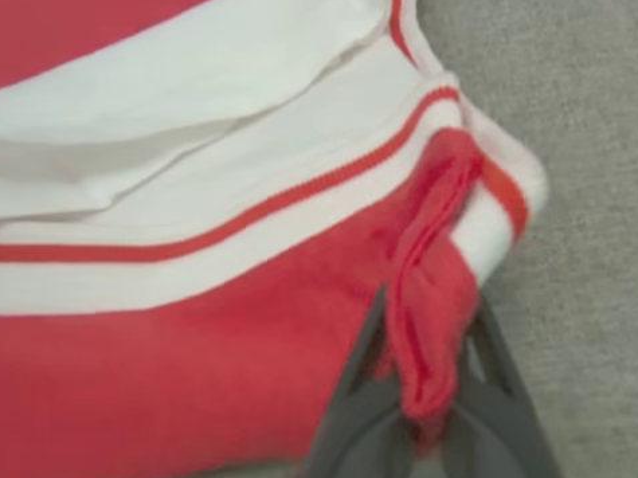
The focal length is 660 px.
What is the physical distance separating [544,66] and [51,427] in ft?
0.42

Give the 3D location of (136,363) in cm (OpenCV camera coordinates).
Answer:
(-3.3, 2.3, 13.0)

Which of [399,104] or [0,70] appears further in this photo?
[0,70]

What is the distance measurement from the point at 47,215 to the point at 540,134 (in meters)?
0.11

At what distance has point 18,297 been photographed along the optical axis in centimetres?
14.5

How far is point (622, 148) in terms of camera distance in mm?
135

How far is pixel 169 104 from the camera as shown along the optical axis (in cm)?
15.9

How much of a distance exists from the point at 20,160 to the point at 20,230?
0.01 meters

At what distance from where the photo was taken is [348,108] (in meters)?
0.14

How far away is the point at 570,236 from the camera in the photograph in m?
0.13

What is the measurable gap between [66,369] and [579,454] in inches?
3.78

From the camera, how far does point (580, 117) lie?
142 mm

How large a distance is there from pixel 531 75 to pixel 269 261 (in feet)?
0.25

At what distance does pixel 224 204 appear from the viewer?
14.2cm

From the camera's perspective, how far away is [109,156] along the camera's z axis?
15.3 cm

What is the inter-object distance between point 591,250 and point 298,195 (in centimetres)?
5.9

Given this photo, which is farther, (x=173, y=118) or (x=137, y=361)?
(x=173, y=118)

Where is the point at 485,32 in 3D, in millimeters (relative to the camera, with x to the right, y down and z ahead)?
(42, -52, 164)

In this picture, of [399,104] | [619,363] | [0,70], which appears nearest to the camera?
[619,363]

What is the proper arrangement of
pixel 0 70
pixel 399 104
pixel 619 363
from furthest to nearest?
pixel 0 70
pixel 399 104
pixel 619 363

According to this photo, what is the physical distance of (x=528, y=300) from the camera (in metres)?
0.12

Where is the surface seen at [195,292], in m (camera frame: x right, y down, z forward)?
(-0.023, 0.010, 0.134)
